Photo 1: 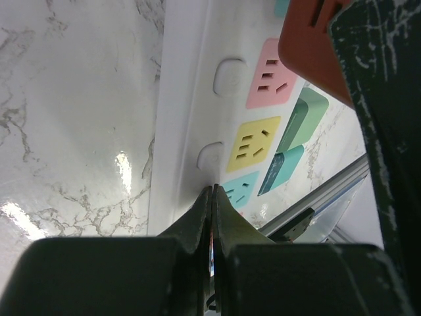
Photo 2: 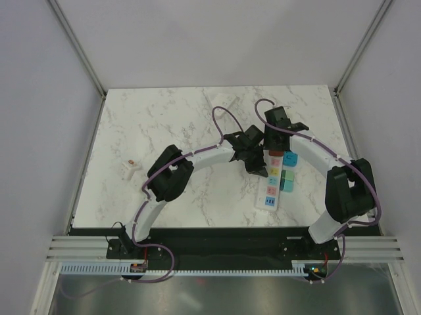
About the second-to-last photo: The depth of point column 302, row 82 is 14.2 cm.
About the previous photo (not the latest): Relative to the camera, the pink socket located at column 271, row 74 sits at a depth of 12.4 cm.
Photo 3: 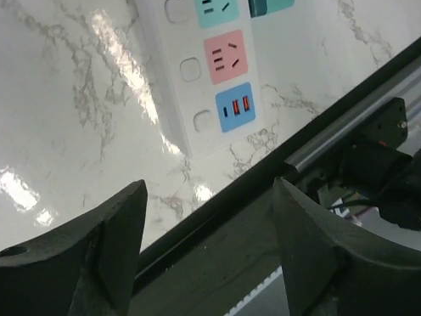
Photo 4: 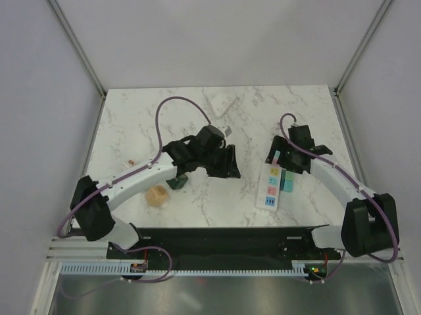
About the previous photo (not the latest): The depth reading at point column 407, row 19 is 38.0 cm.
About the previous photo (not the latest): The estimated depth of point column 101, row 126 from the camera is 25.6 cm.
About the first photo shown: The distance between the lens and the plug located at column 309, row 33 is 7.8 cm.
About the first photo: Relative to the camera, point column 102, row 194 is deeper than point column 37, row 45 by 5.7 cm.
